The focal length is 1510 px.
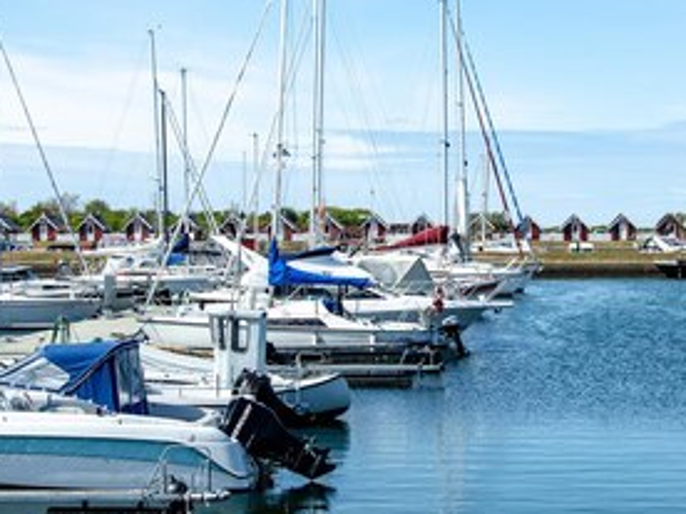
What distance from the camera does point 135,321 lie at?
5124 centimetres

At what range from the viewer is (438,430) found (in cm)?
3095

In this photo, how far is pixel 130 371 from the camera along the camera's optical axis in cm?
2384

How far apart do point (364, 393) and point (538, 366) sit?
964cm

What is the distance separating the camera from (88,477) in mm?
21215

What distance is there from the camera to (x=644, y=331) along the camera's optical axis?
206 ft

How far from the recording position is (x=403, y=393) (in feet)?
124

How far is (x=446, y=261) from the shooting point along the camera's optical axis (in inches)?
3011

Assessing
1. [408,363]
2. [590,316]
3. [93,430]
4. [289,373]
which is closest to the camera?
[93,430]

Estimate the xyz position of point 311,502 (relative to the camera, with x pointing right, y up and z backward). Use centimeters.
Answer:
(-46, -366, -2258)

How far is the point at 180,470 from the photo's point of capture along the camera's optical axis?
69.8 feet

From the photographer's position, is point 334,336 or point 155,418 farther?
point 334,336

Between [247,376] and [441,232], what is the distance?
48.1 meters

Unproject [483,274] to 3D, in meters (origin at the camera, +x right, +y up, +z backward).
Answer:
(7.23, -0.90, -77.48)

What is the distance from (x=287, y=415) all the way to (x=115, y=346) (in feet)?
15.0

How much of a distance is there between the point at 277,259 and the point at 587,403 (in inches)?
517

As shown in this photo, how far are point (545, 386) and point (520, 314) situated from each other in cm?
3600

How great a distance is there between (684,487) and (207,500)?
24.8 feet

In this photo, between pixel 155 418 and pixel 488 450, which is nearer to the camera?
pixel 155 418

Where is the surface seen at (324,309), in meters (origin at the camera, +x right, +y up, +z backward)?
(-0.55, -1.57, -45.35)

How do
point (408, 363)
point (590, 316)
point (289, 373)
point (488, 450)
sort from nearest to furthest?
1. point (488, 450)
2. point (289, 373)
3. point (408, 363)
4. point (590, 316)

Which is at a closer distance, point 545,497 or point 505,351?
point 545,497

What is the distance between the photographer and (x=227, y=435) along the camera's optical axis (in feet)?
72.8
